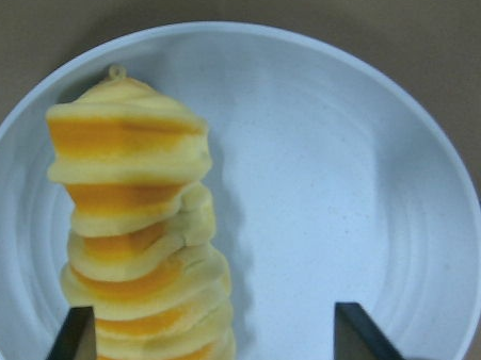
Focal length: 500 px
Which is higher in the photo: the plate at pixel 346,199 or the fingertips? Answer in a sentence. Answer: In the photo, the plate at pixel 346,199 appears higher than the fingertips.
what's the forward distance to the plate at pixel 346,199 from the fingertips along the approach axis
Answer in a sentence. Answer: Projected onto the approach axis, the distance from the fingertips to the plate at pixel 346,199 comes to 4.2 centimeters.
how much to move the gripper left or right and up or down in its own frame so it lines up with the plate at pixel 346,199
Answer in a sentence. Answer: Aligning the claw with the plate at pixel 346,199 in the end effector's frame takes 5.6 centimeters to the right and 3.3 centimeters up.
